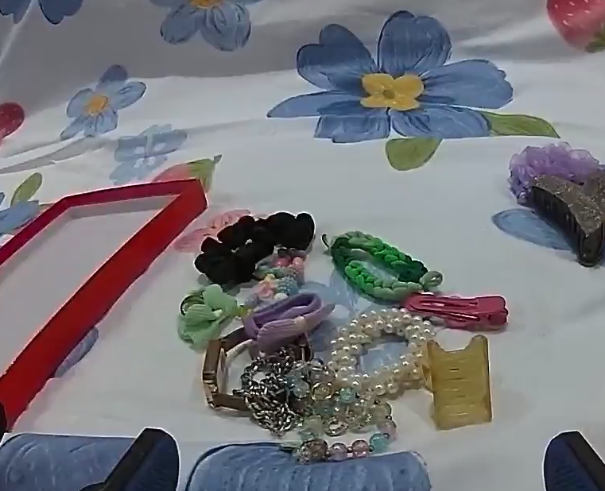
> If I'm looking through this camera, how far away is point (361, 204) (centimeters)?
38 cm
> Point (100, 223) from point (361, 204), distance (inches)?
11 in
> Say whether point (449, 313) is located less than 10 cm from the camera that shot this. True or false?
false
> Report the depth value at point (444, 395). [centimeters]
21 cm
